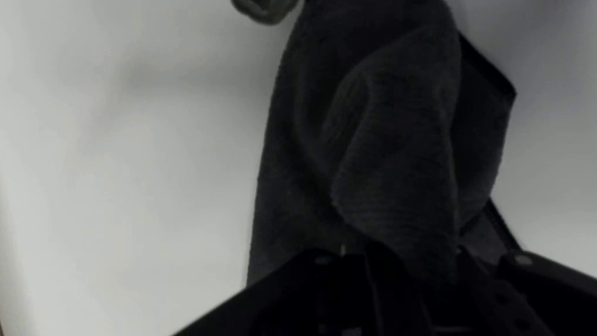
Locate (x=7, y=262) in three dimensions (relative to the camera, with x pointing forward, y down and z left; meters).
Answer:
(0.197, 0.043, 0.131)

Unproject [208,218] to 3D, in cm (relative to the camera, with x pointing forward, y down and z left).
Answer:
(19.4, 2.3, 4.0)

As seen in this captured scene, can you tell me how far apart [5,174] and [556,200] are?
248 millimetres

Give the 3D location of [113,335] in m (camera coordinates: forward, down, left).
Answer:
(0.208, 0.082, 0.090)

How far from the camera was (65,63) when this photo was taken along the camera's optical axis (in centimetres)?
17.6

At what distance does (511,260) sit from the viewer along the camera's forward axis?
0.117 meters

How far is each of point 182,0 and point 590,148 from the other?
0.621 ft

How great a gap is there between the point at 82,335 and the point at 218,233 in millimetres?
86

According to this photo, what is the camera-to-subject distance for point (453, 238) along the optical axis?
11.4 centimetres

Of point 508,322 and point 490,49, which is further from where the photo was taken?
point 490,49

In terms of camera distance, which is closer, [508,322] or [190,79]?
[508,322]

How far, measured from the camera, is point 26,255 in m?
0.196

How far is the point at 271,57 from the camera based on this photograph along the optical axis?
0.178 m

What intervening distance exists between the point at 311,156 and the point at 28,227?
0.138 metres

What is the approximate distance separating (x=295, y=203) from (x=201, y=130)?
0.216 ft

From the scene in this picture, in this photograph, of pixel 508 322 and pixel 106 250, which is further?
pixel 106 250

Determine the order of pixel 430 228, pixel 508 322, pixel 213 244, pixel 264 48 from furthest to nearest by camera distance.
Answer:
1. pixel 213 244
2. pixel 264 48
3. pixel 430 228
4. pixel 508 322

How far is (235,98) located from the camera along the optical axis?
0.181 m

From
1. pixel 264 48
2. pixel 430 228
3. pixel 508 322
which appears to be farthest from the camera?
pixel 264 48

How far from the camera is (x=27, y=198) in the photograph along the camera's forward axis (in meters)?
0.189

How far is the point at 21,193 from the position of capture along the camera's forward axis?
189mm

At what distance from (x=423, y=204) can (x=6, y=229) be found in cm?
18.1

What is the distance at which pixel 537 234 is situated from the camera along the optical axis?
203 millimetres
